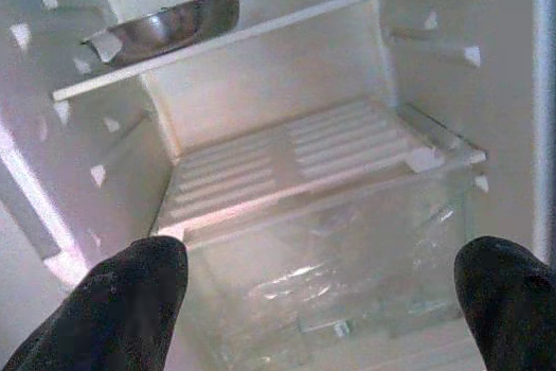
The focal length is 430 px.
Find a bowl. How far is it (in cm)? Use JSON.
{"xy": [166, 21], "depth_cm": 35.9}
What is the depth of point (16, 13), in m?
0.374
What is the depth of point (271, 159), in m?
0.515
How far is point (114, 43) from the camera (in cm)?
35.5
